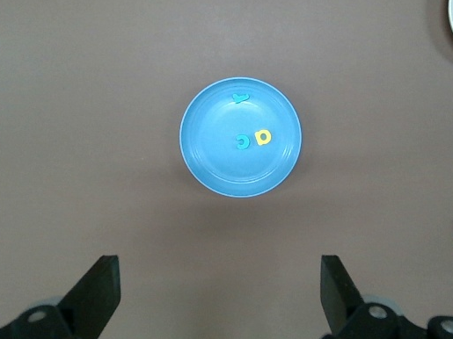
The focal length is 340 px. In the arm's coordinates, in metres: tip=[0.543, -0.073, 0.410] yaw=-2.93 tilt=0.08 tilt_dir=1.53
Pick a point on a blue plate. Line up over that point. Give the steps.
Blue plate: pixel (241, 136)
Spot straight below the gripper: (241, 131)
Gap right in the picture ≈ 0.000 m
Gap up in the picture ≈ -0.008 m
Picture right, in the arm's axes = (cos(yaw), sin(yaw)) = (cos(-2.93), sin(-2.93)) = (-0.978, -0.210)
Picture up, in the arm's axes = (-sin(yaw), cos(yaw)) = (0.210, -0.978)
Move = gap right × picture right + gap up × picture up = 0.000 × (-0.978, -0.210) + (-0.008) × (0.210, -0.978) = (-0.002, 0.008) m
New position = tip + move = (0.543, -0.073) + (-0.002, 0.008) = (0.541, -0.065) m
Distance to move = √((-0.002)² + 0.008²) = 0.008 m
Lined up before moving (within 0.02 m)? 0.008 < 0.02, so yes
